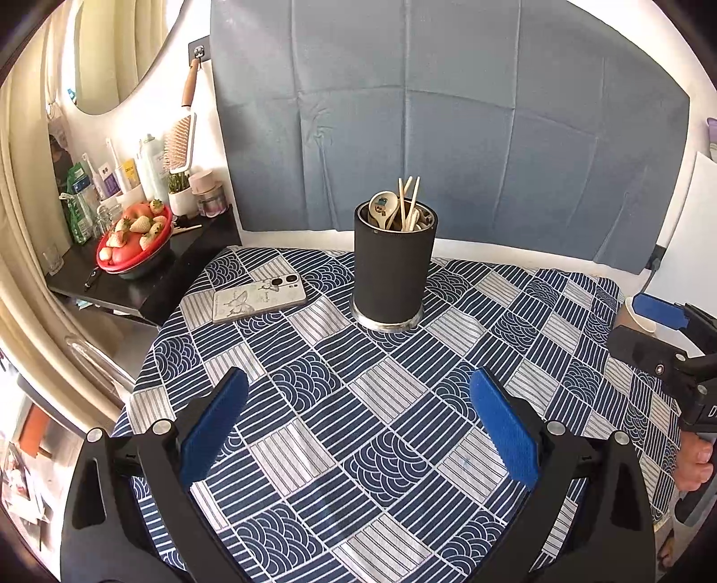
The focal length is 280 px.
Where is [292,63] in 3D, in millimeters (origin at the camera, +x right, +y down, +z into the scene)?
(-116, -409, 358)

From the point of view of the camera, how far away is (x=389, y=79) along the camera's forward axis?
0.367m

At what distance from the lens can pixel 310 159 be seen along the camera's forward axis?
1.614 ft

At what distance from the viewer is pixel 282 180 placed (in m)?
0.529

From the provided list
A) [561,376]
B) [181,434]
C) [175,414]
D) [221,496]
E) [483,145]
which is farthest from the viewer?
[483,145]

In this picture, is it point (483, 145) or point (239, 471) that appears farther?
point (483, 145)

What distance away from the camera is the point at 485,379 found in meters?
0.096

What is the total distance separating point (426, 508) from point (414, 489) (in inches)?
1.07

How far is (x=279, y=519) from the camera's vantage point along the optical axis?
20.4 cm

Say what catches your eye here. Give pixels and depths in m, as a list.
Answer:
- phone (260, 298): 0.432 m
- blue patterned cloth (381, 426): 0.291 m
- red fruit bowl (134, 238): 0.351 m
- black cylindrical holder (392, 274): 0.335 m
- black side shelf (148, 287): 0.374 m

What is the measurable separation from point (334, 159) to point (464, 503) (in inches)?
22.59

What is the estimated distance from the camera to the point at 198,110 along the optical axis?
424 mm

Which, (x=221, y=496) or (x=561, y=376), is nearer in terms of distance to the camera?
(x=221, y=496)

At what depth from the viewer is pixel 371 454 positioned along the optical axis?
26.6cm

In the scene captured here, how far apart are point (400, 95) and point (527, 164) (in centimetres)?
27.5

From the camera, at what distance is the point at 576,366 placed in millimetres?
330

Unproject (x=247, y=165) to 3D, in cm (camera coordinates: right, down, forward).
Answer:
(-23.4, -27.0, 51.2)

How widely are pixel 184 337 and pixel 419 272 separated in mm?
371
